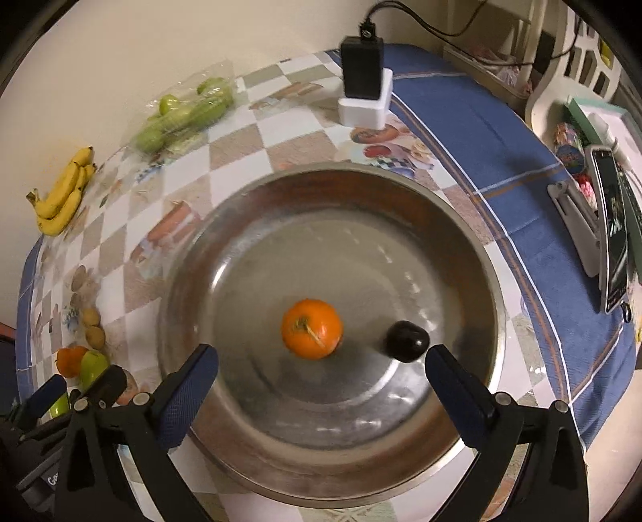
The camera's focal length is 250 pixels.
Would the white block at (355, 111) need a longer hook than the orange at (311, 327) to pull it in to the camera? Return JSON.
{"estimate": "yes"}
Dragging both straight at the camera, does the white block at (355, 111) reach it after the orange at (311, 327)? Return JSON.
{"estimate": "yes"}
